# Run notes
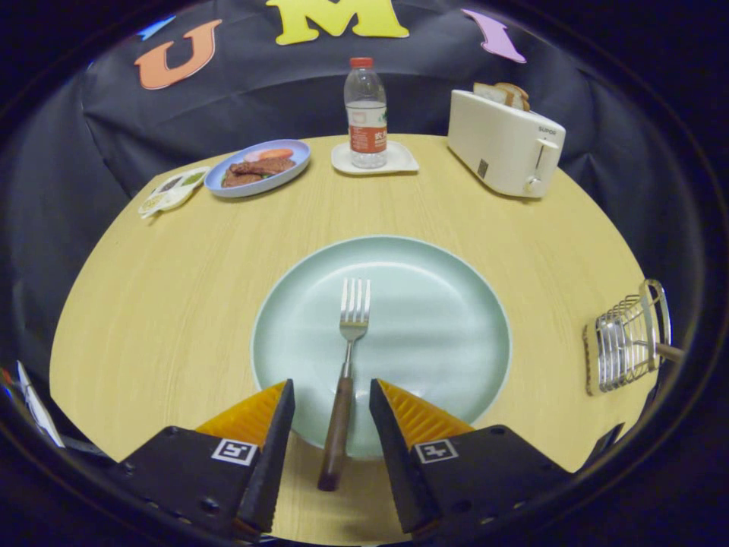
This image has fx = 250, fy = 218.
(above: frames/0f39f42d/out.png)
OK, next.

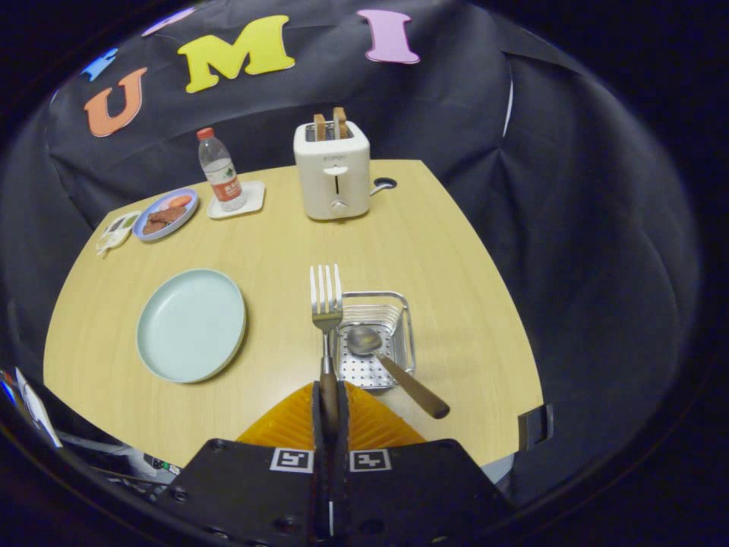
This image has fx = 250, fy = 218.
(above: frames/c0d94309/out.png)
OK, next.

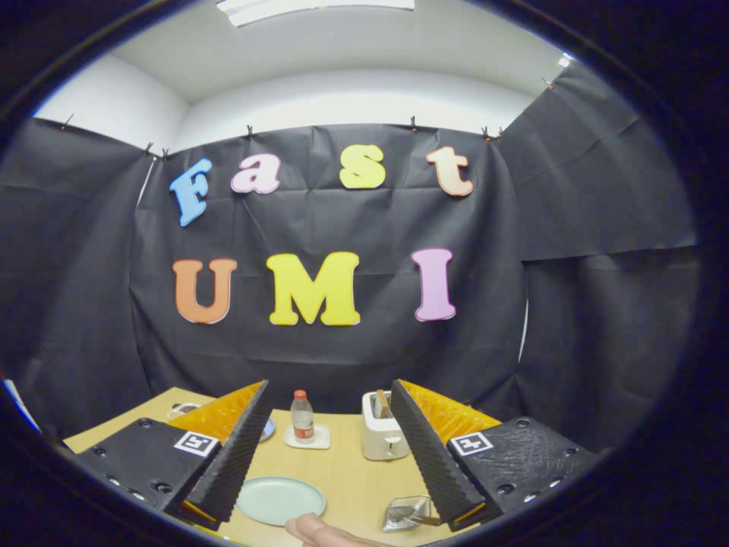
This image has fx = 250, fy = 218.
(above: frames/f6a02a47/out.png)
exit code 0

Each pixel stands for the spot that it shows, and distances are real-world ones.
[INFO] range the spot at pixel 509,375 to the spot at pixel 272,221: 1244 millimeters
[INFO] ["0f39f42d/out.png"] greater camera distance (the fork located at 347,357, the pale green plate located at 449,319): the pale green plate
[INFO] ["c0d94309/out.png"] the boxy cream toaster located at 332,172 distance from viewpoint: 351 millimeters
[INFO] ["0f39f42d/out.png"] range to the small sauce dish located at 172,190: 373 millimeters
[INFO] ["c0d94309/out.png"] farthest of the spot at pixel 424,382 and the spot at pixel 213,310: the spot at pixel 213,310
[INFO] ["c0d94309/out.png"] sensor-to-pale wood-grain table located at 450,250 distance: 422 millimeters
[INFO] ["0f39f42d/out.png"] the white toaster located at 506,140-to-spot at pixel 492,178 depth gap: 68 millimeters
